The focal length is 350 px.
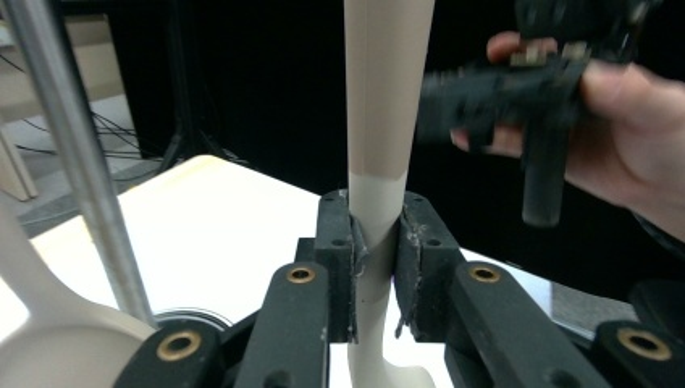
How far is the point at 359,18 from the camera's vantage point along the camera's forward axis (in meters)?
0.063

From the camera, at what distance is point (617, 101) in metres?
0.166

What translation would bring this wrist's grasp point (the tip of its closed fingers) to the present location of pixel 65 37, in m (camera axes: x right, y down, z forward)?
(-0.120, -0.070, 0.025)

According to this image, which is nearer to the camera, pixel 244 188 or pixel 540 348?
pixel 540 348

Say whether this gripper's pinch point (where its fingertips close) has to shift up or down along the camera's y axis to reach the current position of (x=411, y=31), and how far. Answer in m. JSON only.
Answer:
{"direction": "up", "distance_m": 0.037}

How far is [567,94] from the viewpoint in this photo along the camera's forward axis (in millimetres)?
166

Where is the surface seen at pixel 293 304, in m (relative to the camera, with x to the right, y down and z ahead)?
(-0.009, 0.019, 0.061)

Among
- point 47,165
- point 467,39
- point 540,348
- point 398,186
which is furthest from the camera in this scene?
point 47,165

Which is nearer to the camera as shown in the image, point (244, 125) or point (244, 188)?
point (244, 188)

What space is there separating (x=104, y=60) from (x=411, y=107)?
1866mm

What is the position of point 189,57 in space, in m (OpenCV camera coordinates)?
(-0.557, -0.500, 1.274)

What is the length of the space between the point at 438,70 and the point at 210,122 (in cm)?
94.4

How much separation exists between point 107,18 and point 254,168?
28.28 inches

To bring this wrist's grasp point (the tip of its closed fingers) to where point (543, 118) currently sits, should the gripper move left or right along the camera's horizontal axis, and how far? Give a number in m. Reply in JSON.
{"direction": "right", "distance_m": 0.092}

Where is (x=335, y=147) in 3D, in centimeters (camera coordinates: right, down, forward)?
(-2.6, -16.8, 127.0)

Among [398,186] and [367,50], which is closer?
[367,50]

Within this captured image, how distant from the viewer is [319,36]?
1107 millimetres

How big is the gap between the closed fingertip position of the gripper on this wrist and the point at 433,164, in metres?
1.028

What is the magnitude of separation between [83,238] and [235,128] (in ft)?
3.455

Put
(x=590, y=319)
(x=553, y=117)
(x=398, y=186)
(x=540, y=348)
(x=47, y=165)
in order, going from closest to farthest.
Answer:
(x=540, y=348), (x=398, y=186), (x=553, y=117), (x=590, y=319), (x=47, y=165)

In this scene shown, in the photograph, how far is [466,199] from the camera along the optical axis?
110.5 centimetres

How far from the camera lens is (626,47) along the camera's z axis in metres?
0.190

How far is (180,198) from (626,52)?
0.500 m

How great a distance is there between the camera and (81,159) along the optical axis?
0.160 metres

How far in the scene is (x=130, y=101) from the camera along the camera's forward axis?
137.1 centimetres

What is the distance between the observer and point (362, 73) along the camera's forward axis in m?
0.069

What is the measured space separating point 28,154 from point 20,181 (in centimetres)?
43.6
